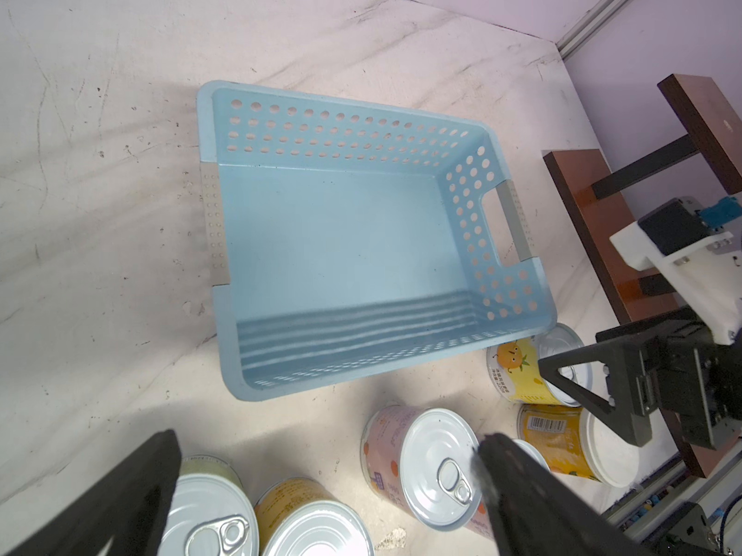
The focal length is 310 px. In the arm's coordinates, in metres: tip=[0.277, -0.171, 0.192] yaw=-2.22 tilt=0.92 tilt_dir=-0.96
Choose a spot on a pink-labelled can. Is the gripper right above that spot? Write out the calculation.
Pink-labelled can: at (419, 443)
Spot straight below the gripper: (250, 426)
Offset right in the picture ~ 0.114 m
Offset up in the picture ~ -0.011 m
Picture right, in the arm's axes = (cos(yaw), sin(yaw)) = (cos(-2.22), sin(-2.22)) = (-0.605, -0.797)
Picture up, in the arm's axes = (-sin(yaw), cos(yaw)) = (0.797, -0.605)
Move = offset right * picture right + offset up * picture up = 0.114 * (-0.605, -0.797) + (-0.011) * (0.797, -0.605) = (-0.078, -0.084) m
Goal = tip + move = (0.277, -0.171) + (-0.078, -0.084) = (0.199, -0.255) m
Distance to move = sqrt((-0.078)**2 + (-0.084)**2) = 0.115 m
Lined up (within 0.02 m)? 0.115 >= 0.02, so no
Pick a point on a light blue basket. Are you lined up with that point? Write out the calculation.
Light blue basket: at (373, 284)
Spot straight below the gripper: (250, 426)
Offset right in the picture ~ 0.111 m
Offset up in the picture ~ 0.123 m
Picture right, in the arm's axes = (cos(yaw), sin(yaw)) = (cos(-2.22), sin(-2.22)) = (-0.605, -0.797)
Picture up, in the arm's axes = (-sin(yaw), cos(yaw)) = (0.797, -0.605)
Move = offset right * picture right + offset up * picture up = 0.111 * (-0.605, -0.797) + 0.123 * (0.797, -0.605) = (0.031, -0.163) m
Goal = tip + move = (0.277, -0.171) + (0.031, -0.163) = (0.308, -0.334) m
Distance to move = sqrt(0.031**2 + (-0.163)**2) = 0.166 m
Lined up (within 0.02 m)? 0.166 >= 0.02, so no
